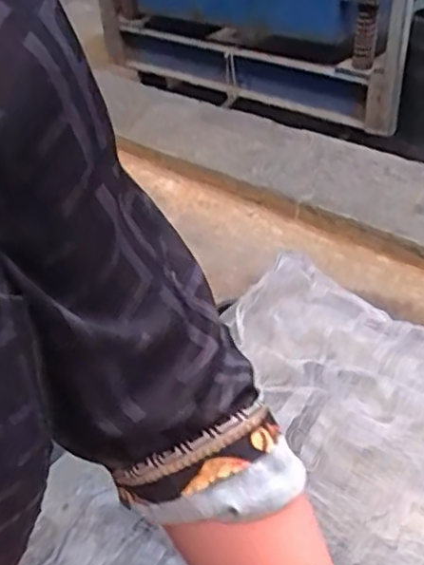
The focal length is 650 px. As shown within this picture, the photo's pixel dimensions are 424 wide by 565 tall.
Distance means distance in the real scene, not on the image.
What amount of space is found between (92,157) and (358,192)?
954 millimetres

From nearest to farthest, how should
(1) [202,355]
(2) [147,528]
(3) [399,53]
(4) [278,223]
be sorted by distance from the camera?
1. (1) [202,355]
2. (2) [147,528]
3. (4) [278,223]
4. (3) [399,53]

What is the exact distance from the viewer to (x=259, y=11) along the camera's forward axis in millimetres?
1461

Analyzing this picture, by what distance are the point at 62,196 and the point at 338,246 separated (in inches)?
34.12

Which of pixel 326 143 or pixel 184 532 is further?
pixel 326 143

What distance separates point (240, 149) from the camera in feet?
4.136

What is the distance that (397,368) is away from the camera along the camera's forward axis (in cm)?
62.8

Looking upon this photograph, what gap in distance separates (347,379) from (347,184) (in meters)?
0.611

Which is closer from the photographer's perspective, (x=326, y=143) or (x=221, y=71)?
(x=326, y=143)

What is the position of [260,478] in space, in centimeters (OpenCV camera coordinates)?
(2.4, 9.6, 31.6)

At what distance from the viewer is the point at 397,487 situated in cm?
52.6

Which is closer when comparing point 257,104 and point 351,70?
point 351,70

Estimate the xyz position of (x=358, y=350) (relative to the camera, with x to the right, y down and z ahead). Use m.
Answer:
(0.148, 0.069, 0.653)

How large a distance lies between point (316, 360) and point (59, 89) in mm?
480

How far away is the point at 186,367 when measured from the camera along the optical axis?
29.6cm

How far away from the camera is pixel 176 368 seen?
0.297 meters

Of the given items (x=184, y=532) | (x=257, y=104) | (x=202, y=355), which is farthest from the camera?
(x=257, y=104)

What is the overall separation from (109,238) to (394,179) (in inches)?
37.36

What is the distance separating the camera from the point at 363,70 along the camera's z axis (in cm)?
137.1

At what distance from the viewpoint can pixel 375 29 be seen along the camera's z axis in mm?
1317

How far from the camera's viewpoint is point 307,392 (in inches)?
22.99

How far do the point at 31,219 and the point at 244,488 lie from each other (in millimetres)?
173

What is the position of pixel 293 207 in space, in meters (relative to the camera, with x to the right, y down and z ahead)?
(0.135, -0.124, 1.093)
